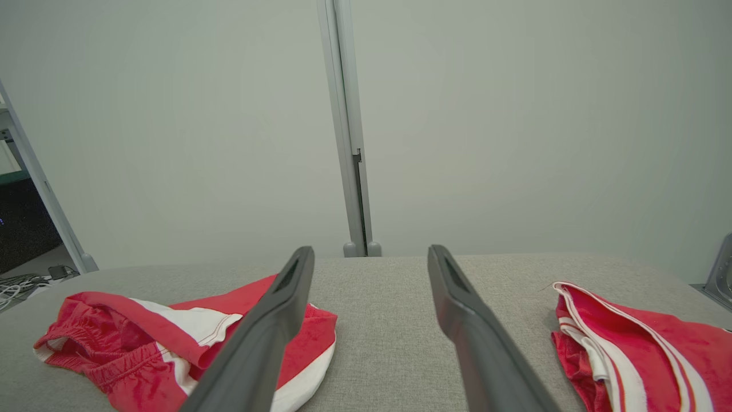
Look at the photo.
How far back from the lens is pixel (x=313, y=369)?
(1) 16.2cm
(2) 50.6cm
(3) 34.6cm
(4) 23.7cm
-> (4)
